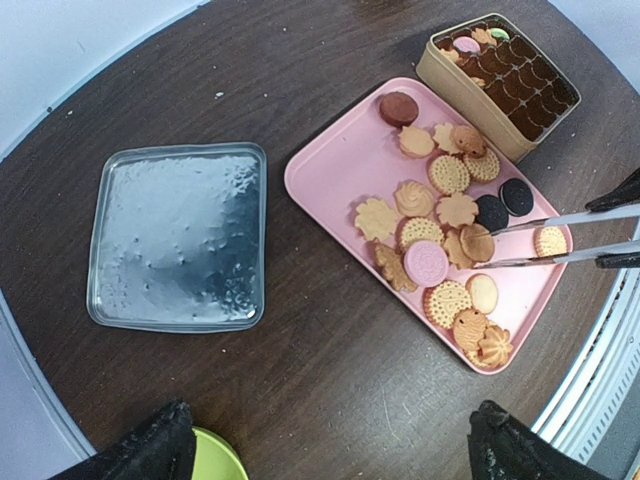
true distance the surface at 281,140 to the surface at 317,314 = 185 mm
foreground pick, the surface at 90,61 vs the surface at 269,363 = The surface at 269,363
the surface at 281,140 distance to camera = 345 mm
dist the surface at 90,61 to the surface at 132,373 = 422 mm
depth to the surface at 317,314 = 307 mm
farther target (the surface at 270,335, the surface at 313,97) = The surface at 313,97
